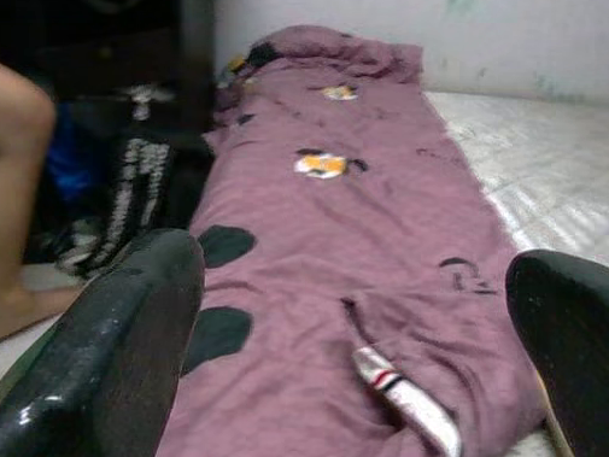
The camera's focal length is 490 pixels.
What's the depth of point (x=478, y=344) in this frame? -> 14.9 in
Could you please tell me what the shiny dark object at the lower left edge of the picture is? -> It is one of the gripper's fingers.
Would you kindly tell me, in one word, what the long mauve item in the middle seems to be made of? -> Fabric
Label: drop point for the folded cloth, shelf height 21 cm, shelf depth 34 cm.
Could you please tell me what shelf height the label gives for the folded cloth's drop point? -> 21 cm
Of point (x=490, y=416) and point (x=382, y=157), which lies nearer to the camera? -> point (x=490, y=416)
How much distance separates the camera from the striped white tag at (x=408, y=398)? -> 12.9 in
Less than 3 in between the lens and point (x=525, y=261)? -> no
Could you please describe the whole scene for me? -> A long piece of mauve fabric with dark patches and a few orange and white designs is spread out over a pale surface, with a wall behind it. Dark gripper fingers frame the view at the lower left and right. On the left there is part of a person's bare limb, near some dark items in shadow.
